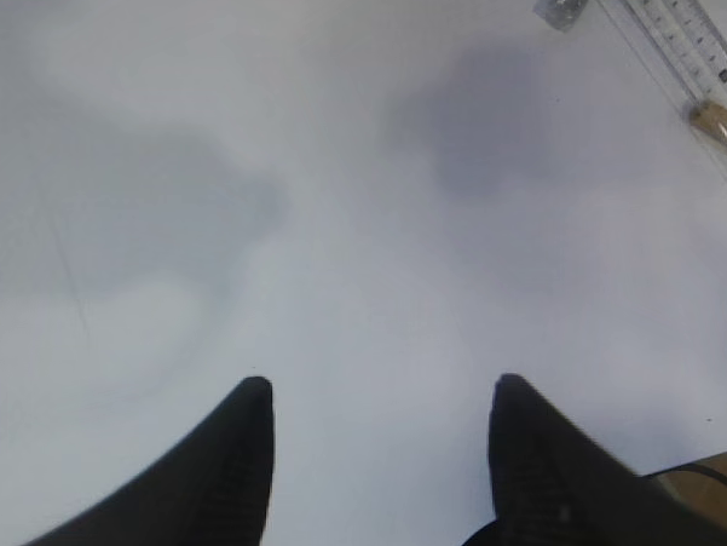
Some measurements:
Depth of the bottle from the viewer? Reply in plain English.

The camera can't see the bottle from here.

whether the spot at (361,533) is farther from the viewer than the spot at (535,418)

yes

